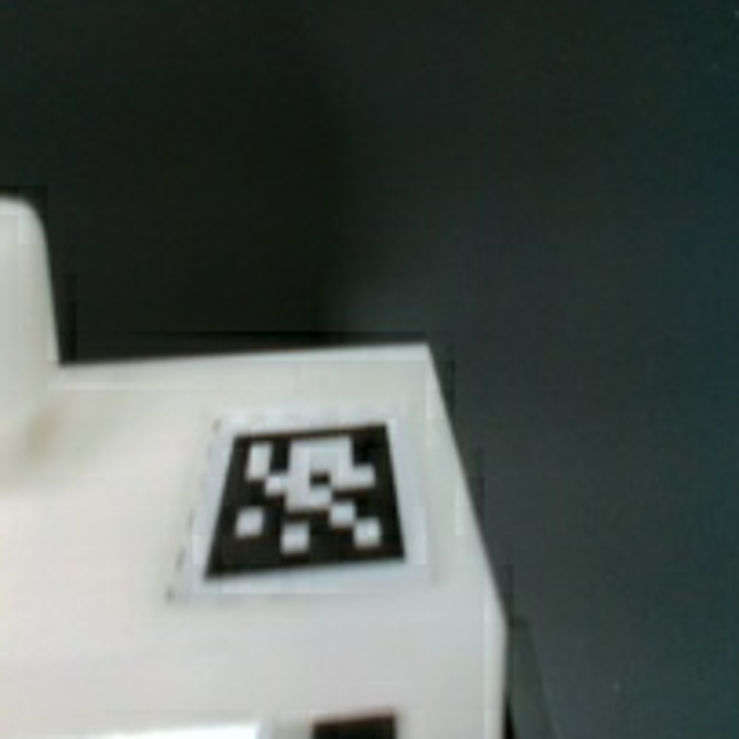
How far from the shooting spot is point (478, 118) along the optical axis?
0.371 feet

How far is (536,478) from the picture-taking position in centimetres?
13.2

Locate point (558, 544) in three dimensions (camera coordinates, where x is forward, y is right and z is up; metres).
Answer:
(0.137, 0.045, -0.023)

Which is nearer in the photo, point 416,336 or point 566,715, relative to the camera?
point 416,336

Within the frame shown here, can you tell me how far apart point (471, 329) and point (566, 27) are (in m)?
0.039

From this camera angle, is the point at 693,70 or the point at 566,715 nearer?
the point at 693,70

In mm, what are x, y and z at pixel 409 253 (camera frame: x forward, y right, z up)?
(114, 8, 13)

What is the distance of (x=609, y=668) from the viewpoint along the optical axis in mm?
149

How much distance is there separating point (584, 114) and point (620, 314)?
1.12 inches

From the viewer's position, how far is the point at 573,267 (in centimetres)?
12.5

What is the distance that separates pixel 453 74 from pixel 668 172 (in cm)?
5.3

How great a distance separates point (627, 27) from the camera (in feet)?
0.388

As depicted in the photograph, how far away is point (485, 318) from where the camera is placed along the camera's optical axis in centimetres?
12.1

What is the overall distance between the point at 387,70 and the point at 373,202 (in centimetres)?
1.4

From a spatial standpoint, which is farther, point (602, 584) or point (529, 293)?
point (602, 584)

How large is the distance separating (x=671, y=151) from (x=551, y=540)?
0.184 feet

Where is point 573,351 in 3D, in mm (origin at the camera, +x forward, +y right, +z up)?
(129, 46, 2)

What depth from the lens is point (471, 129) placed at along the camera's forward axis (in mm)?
113

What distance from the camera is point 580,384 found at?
13.1 cm

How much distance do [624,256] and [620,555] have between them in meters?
0.043

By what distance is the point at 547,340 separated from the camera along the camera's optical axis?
0.415ft
